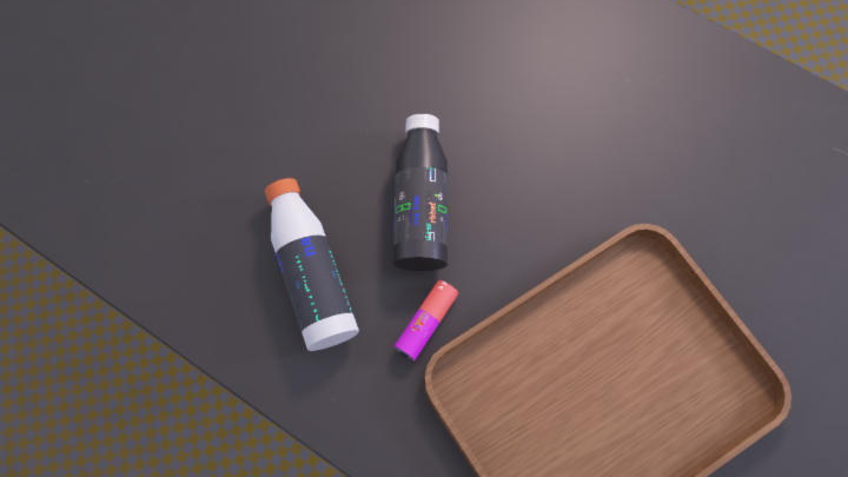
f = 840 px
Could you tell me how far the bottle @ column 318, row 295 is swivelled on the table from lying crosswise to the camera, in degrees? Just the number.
69

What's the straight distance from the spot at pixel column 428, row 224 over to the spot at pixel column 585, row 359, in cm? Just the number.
17.7

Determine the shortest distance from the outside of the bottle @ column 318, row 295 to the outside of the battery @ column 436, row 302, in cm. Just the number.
3.3

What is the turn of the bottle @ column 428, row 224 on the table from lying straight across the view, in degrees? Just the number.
89

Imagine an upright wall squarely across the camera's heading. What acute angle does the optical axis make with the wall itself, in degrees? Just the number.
17

